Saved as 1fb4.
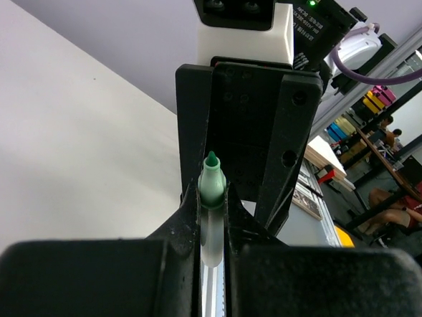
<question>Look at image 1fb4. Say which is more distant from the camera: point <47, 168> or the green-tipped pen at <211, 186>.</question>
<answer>point <47, 168></answer>
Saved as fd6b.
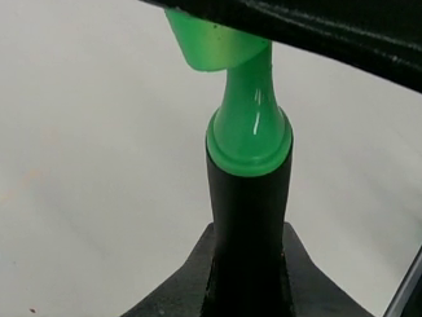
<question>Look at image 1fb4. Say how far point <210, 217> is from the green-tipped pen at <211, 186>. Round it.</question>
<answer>2 cm</answer>
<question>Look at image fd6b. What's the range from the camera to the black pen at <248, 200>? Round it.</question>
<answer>9 cm</answer>
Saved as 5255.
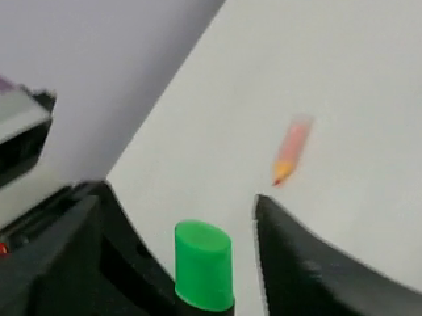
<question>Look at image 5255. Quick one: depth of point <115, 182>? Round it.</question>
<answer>78 cm</answer>
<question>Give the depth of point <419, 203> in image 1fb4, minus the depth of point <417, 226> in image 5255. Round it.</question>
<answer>282 cm</answer>
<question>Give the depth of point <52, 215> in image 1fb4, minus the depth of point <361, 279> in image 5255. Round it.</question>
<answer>28 cm</answer>
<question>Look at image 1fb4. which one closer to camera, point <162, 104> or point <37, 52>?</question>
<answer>point <37, 52></answer>
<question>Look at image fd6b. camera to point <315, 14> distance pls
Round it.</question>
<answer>6 cm</answer>
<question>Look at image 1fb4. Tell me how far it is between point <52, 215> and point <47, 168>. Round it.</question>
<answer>8 cm</answer>
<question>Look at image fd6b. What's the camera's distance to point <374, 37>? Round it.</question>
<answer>6 cm</answer>
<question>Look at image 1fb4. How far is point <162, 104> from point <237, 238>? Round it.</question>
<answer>78 cm</answer>
